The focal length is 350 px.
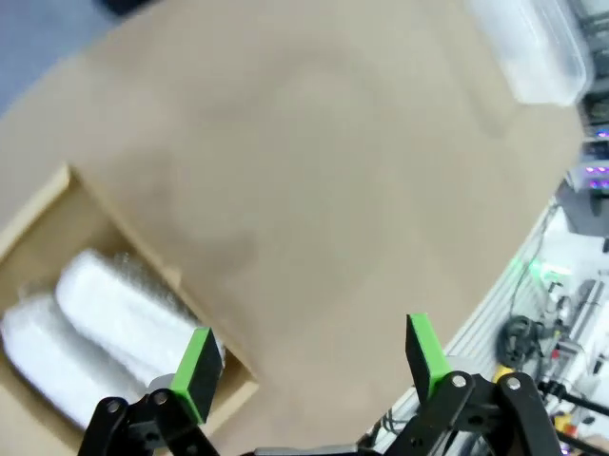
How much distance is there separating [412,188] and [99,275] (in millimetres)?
372

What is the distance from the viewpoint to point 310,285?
1.286 ft

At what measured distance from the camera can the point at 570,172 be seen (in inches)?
80.03

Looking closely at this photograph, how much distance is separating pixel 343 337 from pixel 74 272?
1.018 feet

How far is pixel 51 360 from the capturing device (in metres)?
0.216

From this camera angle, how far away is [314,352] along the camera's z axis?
0.399 meters

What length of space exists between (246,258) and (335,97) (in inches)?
8.32

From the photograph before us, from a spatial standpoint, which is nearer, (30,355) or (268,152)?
(30,355)

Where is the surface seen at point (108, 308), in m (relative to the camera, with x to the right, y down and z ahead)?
(-0.157, 0.059, 0.237)

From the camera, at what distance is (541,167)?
564 mm

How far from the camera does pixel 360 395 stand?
430 mm

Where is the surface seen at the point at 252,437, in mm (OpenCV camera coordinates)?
(-68, 253, 374)

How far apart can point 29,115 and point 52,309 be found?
7.84 inches

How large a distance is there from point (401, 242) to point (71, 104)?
0.419 meters

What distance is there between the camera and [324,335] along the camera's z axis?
403 millimetres

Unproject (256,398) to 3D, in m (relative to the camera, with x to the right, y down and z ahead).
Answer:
(-0.060, 0.195, 0.374)

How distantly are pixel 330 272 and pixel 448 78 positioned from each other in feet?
1.098

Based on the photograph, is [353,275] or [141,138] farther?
[353,275]

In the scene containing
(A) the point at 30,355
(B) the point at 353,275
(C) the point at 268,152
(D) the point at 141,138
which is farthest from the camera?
(B) the point at 353,275

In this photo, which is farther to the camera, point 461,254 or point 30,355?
point 461,254

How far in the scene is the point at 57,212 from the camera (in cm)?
27.8

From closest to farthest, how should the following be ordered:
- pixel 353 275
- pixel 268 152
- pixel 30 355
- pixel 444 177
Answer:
pixel 30 355, pixel 268 152, pixel 353 275, pixel 444 177

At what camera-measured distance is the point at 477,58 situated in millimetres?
472
